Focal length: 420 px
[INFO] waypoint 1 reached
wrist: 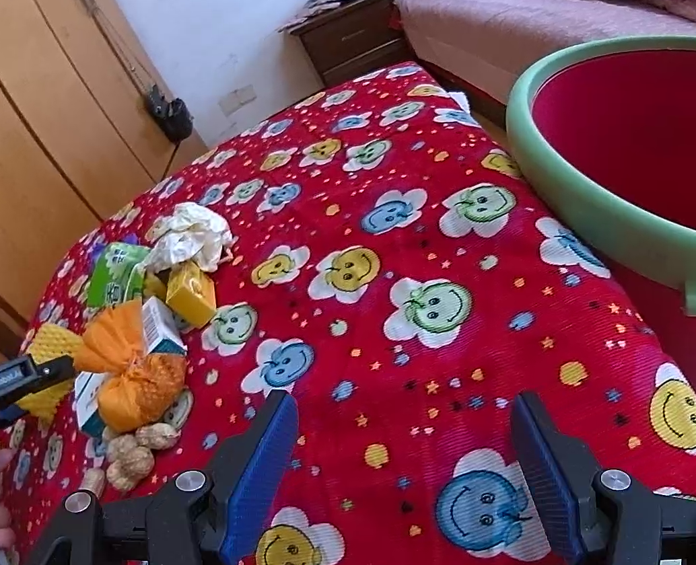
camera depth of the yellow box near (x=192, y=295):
22.5 cm
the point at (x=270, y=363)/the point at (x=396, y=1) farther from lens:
the point at (x=396, y=1)
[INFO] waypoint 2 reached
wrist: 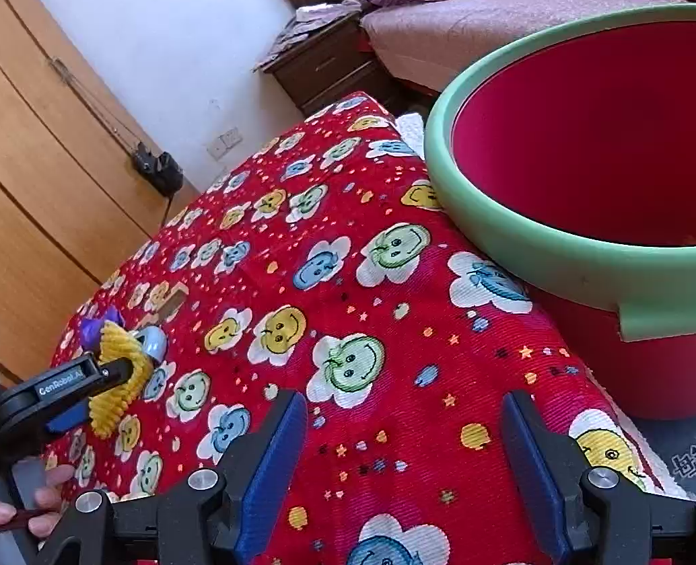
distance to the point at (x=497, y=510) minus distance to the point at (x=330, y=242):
-13.8 cm
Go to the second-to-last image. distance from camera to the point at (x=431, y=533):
11.1 cm
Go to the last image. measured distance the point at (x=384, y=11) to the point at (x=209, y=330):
158.2 cm
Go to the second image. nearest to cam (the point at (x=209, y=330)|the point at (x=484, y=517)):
the point at (x=484, y=517)
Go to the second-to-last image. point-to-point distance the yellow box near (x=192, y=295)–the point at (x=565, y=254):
19.2 cm
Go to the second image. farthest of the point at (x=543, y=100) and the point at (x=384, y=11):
the point at (x=384, y=11)
